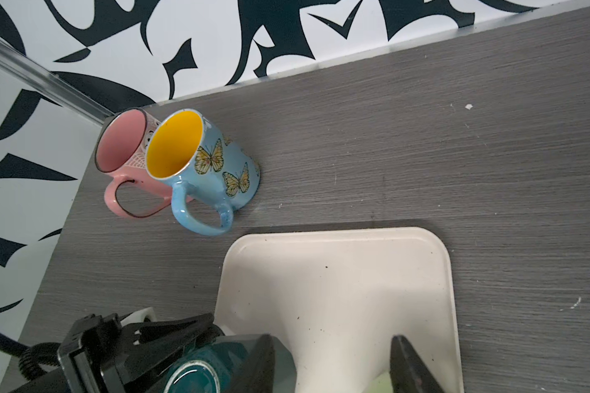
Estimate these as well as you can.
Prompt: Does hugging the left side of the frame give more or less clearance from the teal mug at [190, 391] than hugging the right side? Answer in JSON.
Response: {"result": "less"}

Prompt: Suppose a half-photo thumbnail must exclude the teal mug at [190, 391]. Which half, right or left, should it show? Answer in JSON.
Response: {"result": "right"}

